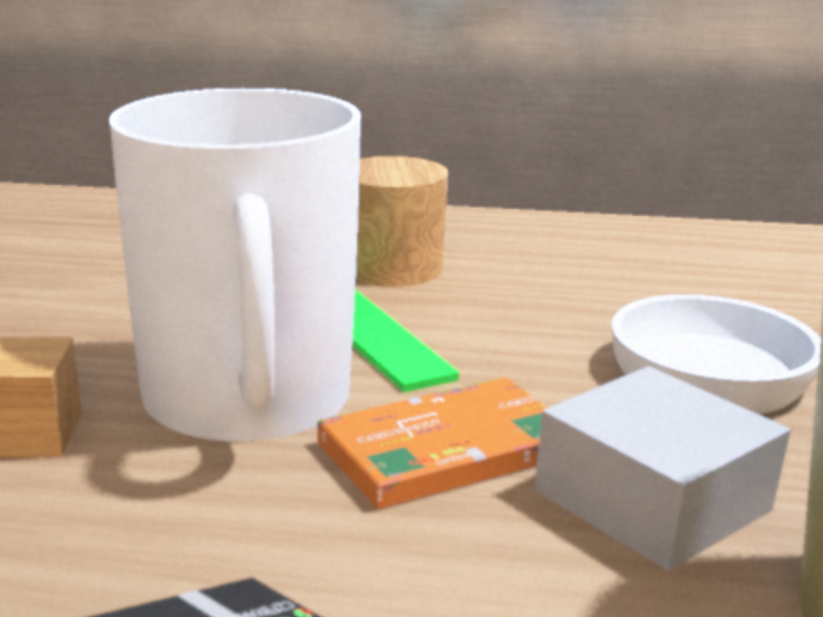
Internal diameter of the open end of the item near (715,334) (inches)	2.7 inches
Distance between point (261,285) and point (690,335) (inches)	8.3 inches
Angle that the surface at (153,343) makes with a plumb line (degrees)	2°
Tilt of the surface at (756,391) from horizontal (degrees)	81°
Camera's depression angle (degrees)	23°
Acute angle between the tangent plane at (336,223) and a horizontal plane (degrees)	89°
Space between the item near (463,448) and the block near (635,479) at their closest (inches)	0.2 inches
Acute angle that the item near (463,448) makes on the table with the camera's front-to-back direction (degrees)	60°
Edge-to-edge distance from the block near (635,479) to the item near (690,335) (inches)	1.1 inches
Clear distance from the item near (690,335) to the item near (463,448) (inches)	1.8 inches
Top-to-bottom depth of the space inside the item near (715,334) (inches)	0.6 inches
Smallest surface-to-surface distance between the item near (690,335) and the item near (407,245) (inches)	3.9 inches
